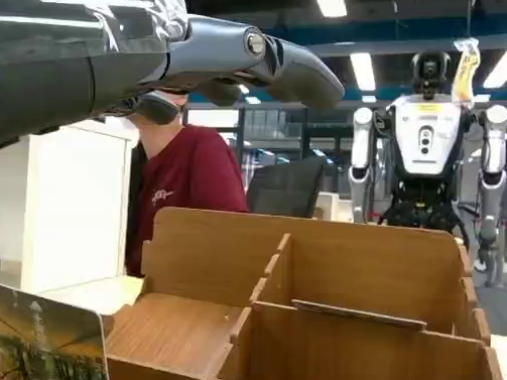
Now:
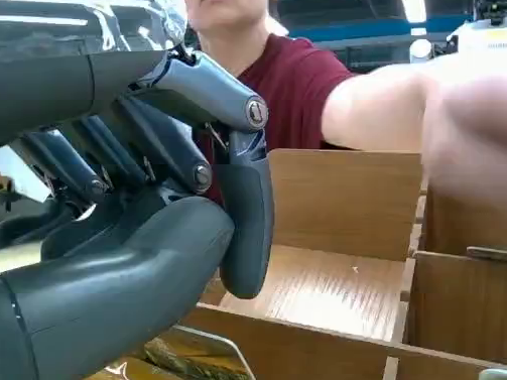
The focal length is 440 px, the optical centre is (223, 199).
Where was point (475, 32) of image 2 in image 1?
[410, 104]
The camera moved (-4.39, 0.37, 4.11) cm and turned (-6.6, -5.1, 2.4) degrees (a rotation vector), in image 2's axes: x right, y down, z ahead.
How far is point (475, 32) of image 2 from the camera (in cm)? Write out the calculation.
Match in image 1: (410, 104)
Lens distortion: small
Corrected for the turn = (410, 104) rotated by (6.6, 5.1, -2.4) degrees = (460, 34)
Shift in x = 460 - 475 = -15 px
Pixels from centre = 460 - 223 = 237 px
Depth = (focal length * move right - pixels from centre * move ahead) / shift = (440 * (-4.39) - 237 * 4.11) / (-15) = (-1931.6 - 974.07) / (-15) = -2905.67 / (-15) = 193.7 cm
